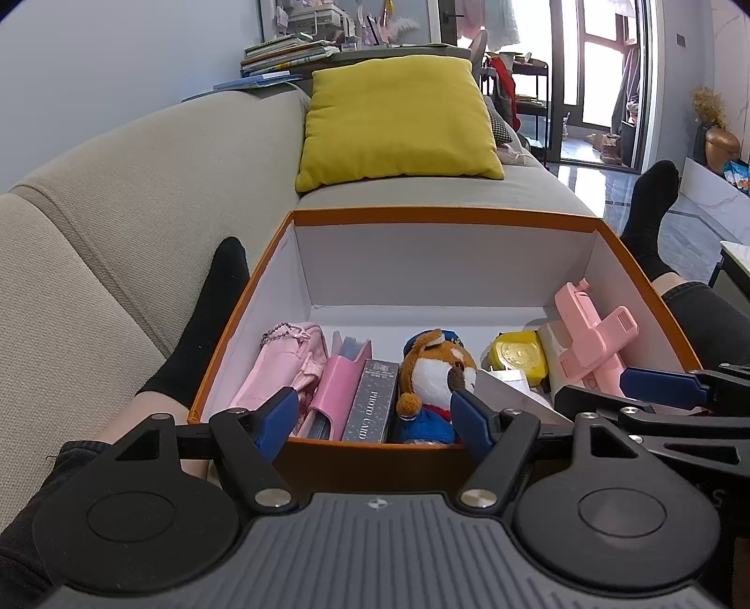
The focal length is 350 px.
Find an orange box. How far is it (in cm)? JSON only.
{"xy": [446, 215], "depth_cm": 29.5}
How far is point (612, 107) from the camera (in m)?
2.530
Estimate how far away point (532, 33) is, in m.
1.969
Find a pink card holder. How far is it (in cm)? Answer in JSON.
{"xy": [335, 389], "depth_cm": 20.9}
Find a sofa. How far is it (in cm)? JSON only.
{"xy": [141, 197], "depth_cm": 33.4}
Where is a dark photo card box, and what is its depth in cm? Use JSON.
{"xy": [373, 403], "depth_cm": 22.1}
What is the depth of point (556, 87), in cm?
178.1
